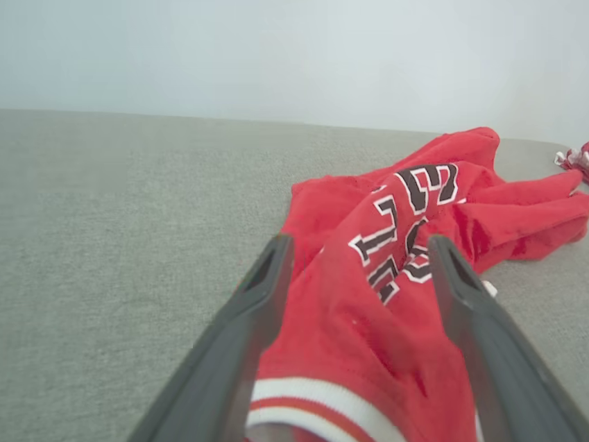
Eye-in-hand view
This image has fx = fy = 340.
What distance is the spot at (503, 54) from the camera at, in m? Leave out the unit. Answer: 0.59
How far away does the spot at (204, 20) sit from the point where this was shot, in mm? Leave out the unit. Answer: 482
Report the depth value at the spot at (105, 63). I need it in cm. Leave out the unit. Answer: 49
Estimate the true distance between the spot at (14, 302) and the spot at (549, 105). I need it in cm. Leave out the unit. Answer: 92
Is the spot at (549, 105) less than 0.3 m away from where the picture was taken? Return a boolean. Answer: false
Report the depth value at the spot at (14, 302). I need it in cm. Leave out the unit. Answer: 18
